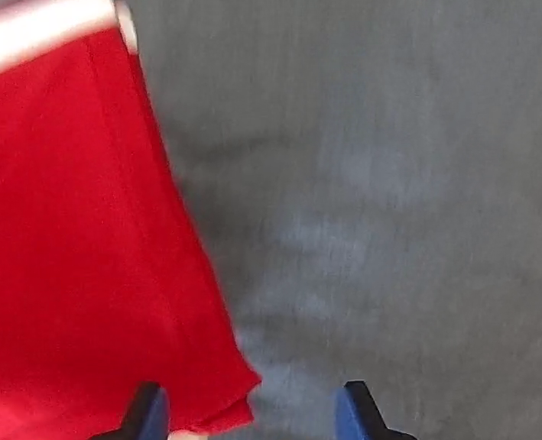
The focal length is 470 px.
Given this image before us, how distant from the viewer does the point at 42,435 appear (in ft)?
0.439

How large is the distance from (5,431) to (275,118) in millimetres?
248

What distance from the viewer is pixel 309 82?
0.322m

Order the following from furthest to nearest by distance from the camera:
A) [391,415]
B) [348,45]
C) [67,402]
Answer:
[348,45] → [391,415] → [67,402]

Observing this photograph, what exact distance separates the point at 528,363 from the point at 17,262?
28.5 centimetres

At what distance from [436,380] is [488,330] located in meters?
0.047

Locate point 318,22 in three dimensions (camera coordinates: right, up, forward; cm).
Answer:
(3.7, 15.4, 34.3)

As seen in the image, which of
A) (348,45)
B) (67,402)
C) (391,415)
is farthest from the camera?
(348,45)

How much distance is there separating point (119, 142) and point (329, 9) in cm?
24.2

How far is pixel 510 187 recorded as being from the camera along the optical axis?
29.8 centimetres

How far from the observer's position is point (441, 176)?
299 mm

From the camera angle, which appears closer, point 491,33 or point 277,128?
point 277,128

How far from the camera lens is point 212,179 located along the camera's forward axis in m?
0.298

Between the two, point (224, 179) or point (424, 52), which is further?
point (424, 52)

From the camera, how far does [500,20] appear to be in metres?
0.353

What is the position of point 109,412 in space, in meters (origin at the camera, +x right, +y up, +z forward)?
(-0.054, -0.063, 0.141)

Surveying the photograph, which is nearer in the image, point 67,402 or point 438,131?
point 67,402

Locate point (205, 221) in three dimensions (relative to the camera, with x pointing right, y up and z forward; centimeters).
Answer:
(-4.0, -0.1, 28.9)

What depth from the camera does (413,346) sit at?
26.1cm

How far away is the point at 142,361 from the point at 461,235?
217mm

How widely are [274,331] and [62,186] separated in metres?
0.149

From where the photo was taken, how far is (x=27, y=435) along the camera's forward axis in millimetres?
133

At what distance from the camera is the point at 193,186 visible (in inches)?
11.69
